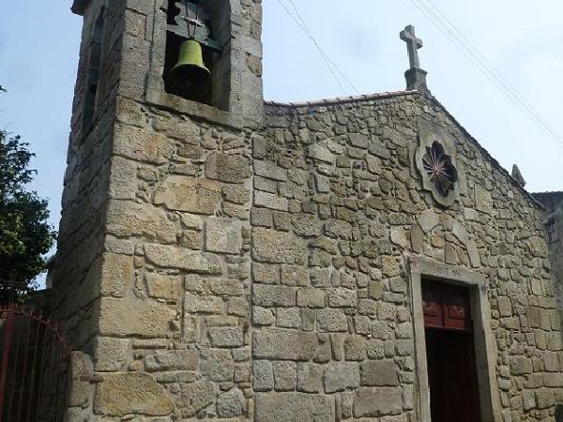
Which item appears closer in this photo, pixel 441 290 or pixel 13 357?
pixel 13 357

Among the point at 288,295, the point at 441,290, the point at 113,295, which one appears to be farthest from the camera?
the point at 441,290

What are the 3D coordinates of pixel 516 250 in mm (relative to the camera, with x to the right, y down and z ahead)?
(3256, 552, 8117)

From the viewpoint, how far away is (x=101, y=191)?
509 centimetres

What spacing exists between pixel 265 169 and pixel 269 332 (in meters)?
1.60

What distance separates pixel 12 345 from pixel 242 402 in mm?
2334

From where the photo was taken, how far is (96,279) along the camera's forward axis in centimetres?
475

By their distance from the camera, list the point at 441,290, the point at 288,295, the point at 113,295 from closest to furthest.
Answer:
the point at 113,295 → the point at 288,295 → the point at 441,290

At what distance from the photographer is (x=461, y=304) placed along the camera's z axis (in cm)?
724

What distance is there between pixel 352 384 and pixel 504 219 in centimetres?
377

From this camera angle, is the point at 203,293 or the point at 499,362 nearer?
the point at 203,293

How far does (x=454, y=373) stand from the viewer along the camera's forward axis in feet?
24.3

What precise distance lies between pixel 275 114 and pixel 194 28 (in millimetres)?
1221

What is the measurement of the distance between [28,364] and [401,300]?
12.7 feet

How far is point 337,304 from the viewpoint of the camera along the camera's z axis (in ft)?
19.3

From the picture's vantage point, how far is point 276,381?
5245mm

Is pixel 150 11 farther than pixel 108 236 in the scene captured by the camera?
Yes

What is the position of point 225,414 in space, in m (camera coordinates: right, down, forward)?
(-0.46, 1.68, 4.89)

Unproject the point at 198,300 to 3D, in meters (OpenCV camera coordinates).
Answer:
(-0.70, 0.76, 5.04)

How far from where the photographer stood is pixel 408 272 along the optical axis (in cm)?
661

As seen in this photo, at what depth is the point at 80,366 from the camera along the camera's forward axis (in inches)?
171

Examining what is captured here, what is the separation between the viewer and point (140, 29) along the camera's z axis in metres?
5.64

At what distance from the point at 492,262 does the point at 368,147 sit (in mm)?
2402
